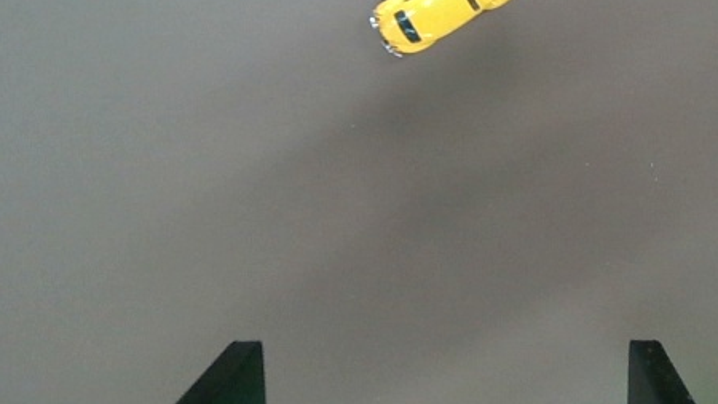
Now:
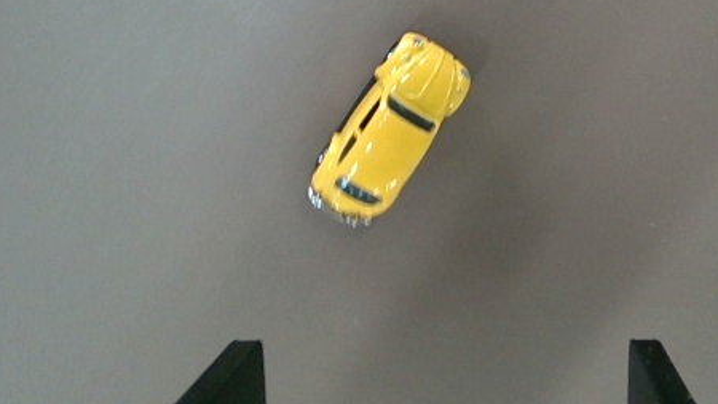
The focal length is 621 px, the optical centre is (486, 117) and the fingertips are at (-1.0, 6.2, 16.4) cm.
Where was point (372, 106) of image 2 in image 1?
out of view
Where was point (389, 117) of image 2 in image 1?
out of view
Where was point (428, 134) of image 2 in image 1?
[473, 11]
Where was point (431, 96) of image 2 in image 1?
out of view
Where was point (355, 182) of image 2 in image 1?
[408, 21]
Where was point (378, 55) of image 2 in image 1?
out of view
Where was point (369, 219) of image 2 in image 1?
[400, 55]
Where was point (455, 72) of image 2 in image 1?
out of view
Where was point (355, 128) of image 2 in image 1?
out of view
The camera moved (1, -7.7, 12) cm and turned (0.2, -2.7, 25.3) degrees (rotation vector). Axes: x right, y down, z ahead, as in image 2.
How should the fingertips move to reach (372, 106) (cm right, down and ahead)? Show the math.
Match in image 1: out of view, so can't triangulate
Estimated depth: about 32.8 cm
Right of the camera = (x - centre x) * depth / focal length = (372 - 486) * 32.8 / 621 = -6.0 cm
Down from the camera = (y - centre y) * depth / focal length = (106 - 117) * 32.8 / 621 = -0.6 cm
Offset = (right, down, depth) - fingertips = (-6.0, -0.6, 32.8) - (-1.0, 6.2, 16.4) = (-5.0, -6.8, 16.4) cm
Would closing now pinch that exact spot? no
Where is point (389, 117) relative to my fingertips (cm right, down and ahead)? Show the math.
Match in image 1: out of view, so can't triangulate
Estimated depth: about 32.2 cm
Right of the camera = (x - centre x) * depth / focal length = (389 - 486) * 32.2 / 621 = -5.0 cm
Down from the camera = (y - centre y) * depth / focal length = (117 - 117) * 32.2 / 621 = 0.0 cm
Offset = (right, down, depth) - fingertips = (-5.0, 0.0, 32.2) - (-1.0, 6.2, 16.4) = (-4.0, -6.2, 15.8) cm
Would closing now pinch that exact spot? no
